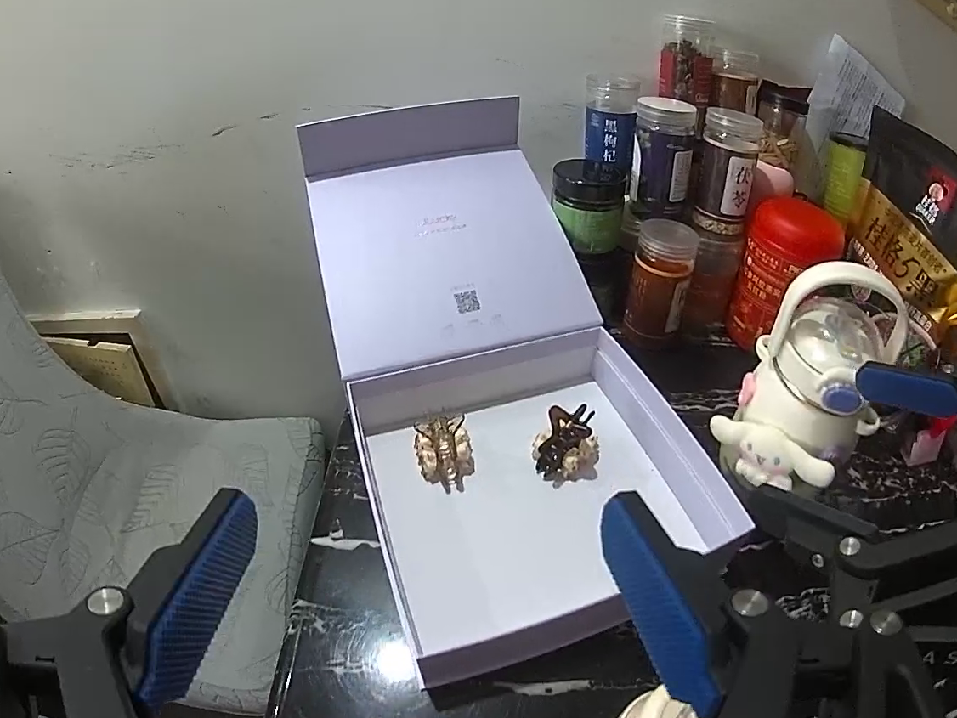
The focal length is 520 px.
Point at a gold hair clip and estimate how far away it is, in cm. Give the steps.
Location: (444, 451)
Edges: (436, 417), (450, 488)
Size in pixels = sqrt((450 - 436)^2 + (488 - 417)^2) = 72 px
True size: about 5.6 cm
Depth = focal length * true size / size in pixels = 520 * 5.6 / 72 = 40.4 cm
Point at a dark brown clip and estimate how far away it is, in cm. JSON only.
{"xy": [564, 447], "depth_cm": 37.5}
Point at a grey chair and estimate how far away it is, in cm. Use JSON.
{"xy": [23, 416], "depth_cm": 59.0}
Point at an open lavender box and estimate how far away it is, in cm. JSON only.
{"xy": [669, 433], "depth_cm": 35.9}
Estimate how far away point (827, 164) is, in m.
0.455
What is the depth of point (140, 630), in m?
0.064
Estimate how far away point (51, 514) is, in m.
0.572
